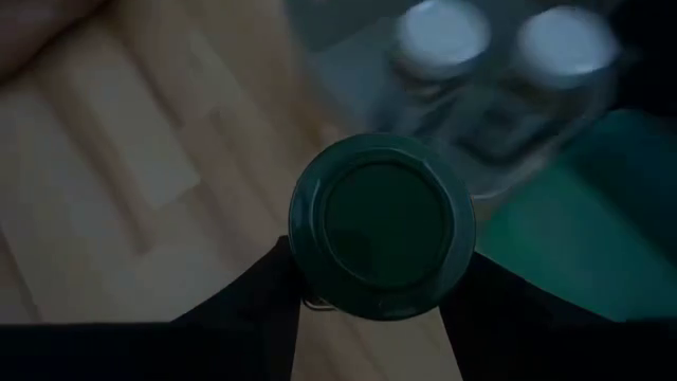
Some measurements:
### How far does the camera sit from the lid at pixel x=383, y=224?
Roughly 7.8cm.

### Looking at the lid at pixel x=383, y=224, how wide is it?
4.4cm or so.

